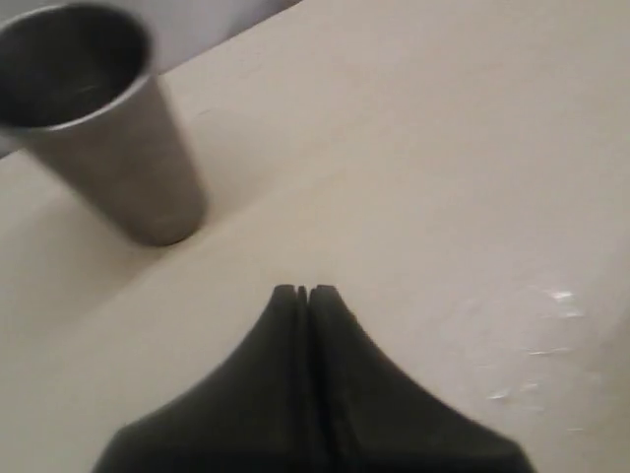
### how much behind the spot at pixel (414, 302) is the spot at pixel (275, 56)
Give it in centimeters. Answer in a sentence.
The spot at pixel (275, 56) sits 14.3 centimetres further back.

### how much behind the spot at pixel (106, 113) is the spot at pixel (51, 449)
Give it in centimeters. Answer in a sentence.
The spot at pixel (51, 449) sits 5.2 centimetres further back.

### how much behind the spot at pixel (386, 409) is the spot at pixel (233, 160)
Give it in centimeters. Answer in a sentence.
The spot at pixel (233, 160) sits 29.1 centimetres further back.

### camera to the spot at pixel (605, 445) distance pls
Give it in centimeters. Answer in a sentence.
I'd estimate 23.0 centimetres.

